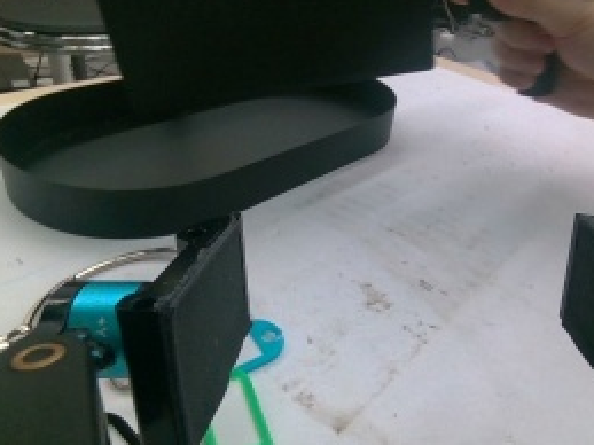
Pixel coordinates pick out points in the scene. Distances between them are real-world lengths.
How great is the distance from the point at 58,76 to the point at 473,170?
1.905m

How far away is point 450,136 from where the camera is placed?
430mm

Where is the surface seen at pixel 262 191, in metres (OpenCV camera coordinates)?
(-0.020, -0.019, 0.310)

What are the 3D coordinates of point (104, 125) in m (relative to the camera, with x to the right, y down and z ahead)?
(-0.137, -0.070, 0.383)

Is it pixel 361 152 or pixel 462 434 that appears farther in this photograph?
pixel 361 152

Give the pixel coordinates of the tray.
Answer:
(196, 168)

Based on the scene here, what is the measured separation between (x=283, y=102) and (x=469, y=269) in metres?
0.260

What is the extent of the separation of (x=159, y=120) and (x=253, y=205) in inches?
5.50

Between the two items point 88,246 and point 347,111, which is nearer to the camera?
point 88,246

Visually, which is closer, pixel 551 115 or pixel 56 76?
pixel 551 115

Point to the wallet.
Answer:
(267, 26)

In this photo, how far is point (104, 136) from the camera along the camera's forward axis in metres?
0.376

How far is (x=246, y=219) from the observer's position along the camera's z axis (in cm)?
29.9

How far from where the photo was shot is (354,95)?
459 mm

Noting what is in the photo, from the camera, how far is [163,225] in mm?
277

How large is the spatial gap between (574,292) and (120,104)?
35.8 centimetres

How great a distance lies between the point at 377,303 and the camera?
0.797 feet

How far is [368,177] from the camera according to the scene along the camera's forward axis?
353 millimetres

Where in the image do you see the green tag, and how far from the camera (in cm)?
[246,434], 17.9 cm

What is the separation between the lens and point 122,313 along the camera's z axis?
0.246 feet
